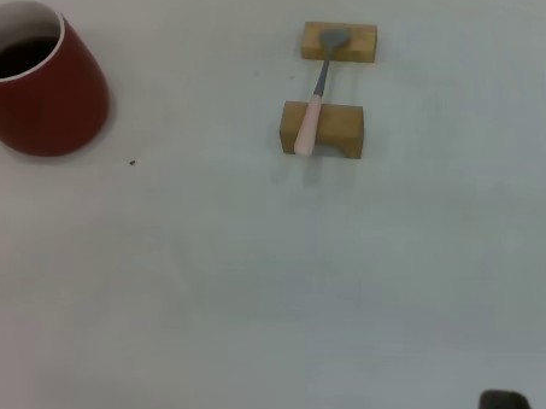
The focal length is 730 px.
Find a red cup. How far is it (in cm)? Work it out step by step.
Location: (43, 95)
Endpoints: (53, 10), (53, 156)
Size in pixels = 156 - 10 = 146 px
True size ≈ 10.6 cm
Distance from the camera = focal length * true size / size in pixels = 730 * 10.6 / 146 = 53.0 cm
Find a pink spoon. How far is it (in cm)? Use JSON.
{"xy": [313, 109], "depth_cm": 55.1}
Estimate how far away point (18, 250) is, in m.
0.52
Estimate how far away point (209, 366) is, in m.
0.48
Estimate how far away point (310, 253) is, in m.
0.53
